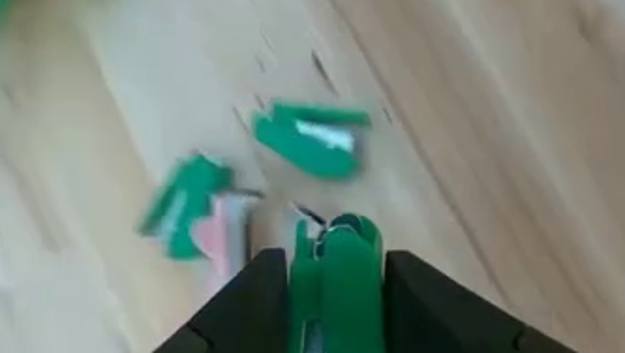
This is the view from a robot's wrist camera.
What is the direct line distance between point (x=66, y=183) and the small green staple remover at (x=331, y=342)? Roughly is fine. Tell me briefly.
Looks like 190 millimetres.
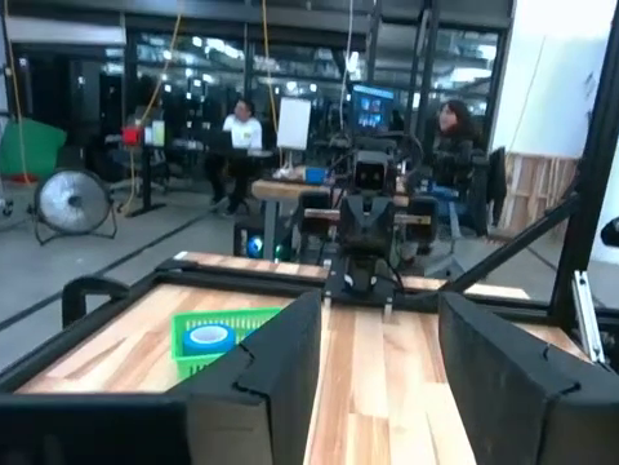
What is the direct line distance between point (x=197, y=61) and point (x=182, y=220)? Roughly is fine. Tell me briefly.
Looks like 2012 millimetres.
